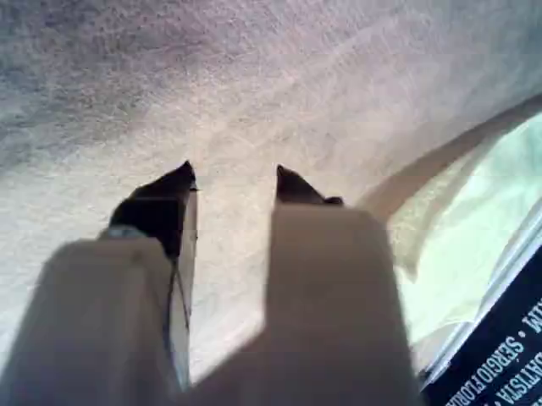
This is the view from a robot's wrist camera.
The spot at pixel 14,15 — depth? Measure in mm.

54

